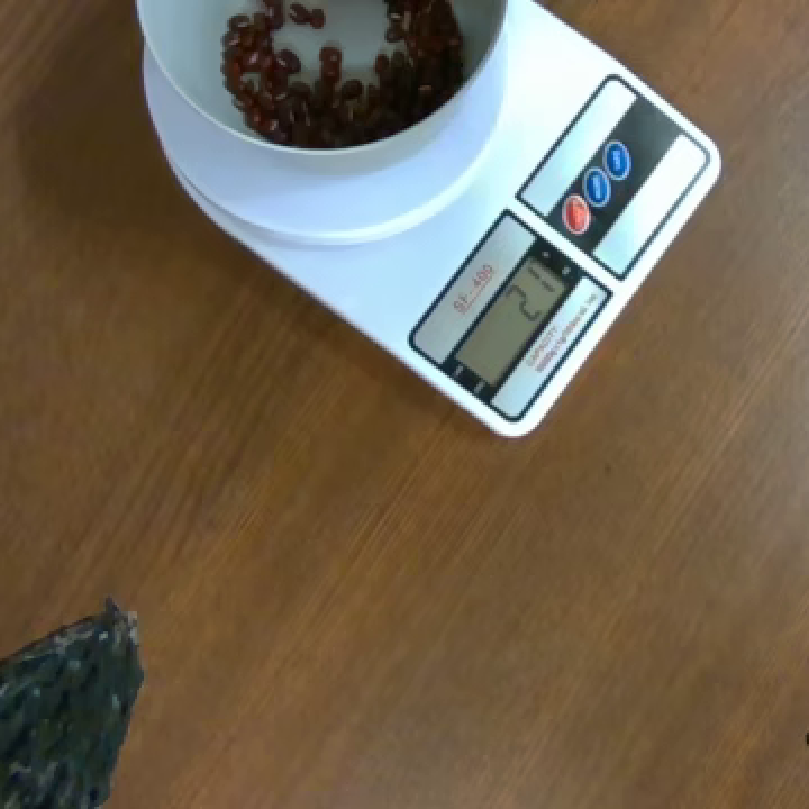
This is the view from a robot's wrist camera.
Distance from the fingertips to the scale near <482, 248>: 219 mm.
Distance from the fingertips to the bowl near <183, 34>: 245 mm.
